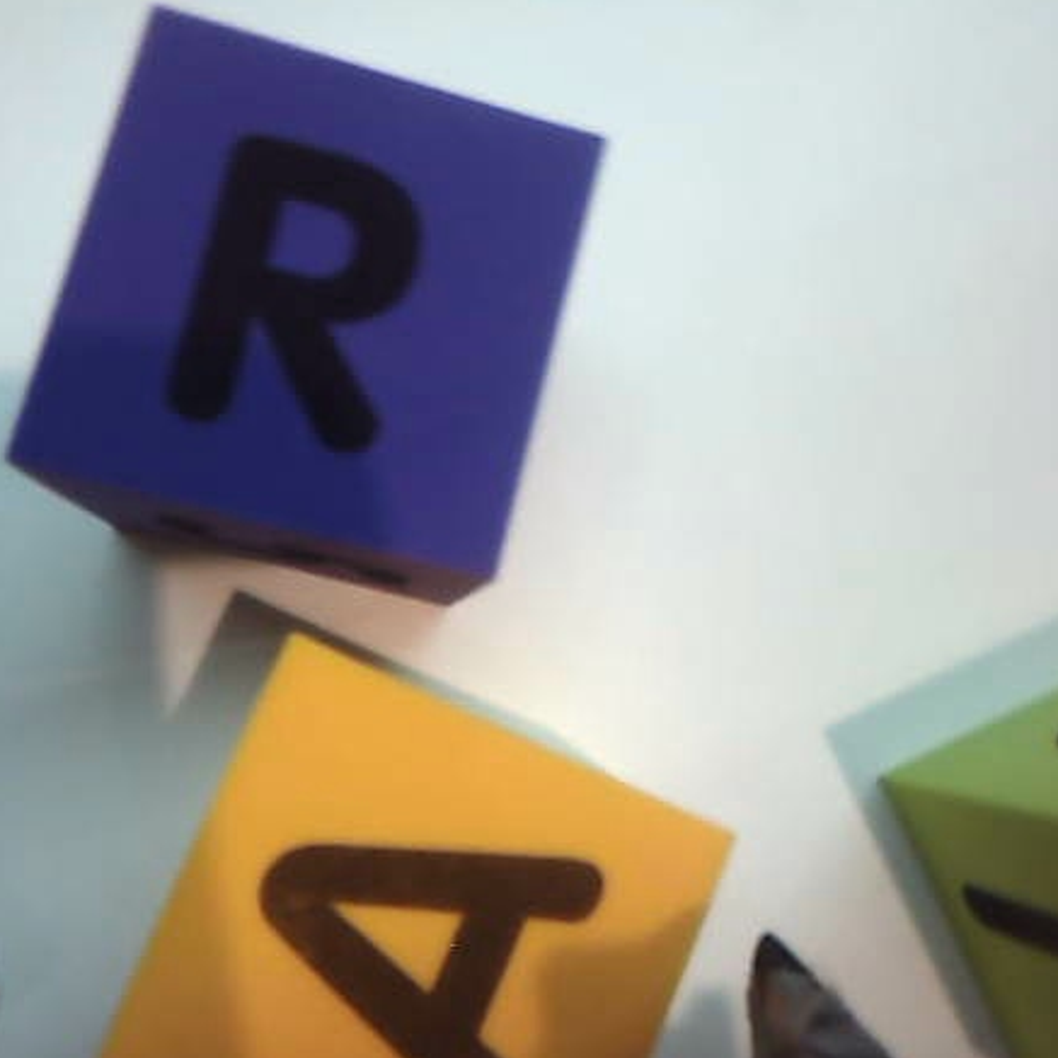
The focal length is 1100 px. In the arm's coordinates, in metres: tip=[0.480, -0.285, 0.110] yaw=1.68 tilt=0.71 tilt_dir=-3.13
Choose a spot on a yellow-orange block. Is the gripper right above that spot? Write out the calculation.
Yellow-orange block: at (415, 906)
Going straight down, the gripper lands at: (363, 958)
Offset right in the picture ≈ 0.005 m
Offset up in the picture ≈ 0.005 m
Picture right, in the arm's axes = (cos(yaw), sin(yaw)) = (cos(1.68), sin(1.68)) = (-0.109, 0.994)
Picture up, in the arm's axes = (-sin(yaw), cos(yaw)) = (-0.994, -0.109)
Move = offset right × picture right + offset up × picture up = 0.005 × (-0.109, 0.994) + 0.005 × (-0.994, -0.109) = (-0.006, 0.004) m
Target = tip + move = (0.480, -0.285) + (-0.006, 0.004) = (0.474, -0.281) m
Length of the move = √((-0.006)² + 0.004²) = 0.007 m
Lined up (within 0.02 m)? 0.007 < 0.02, so yes
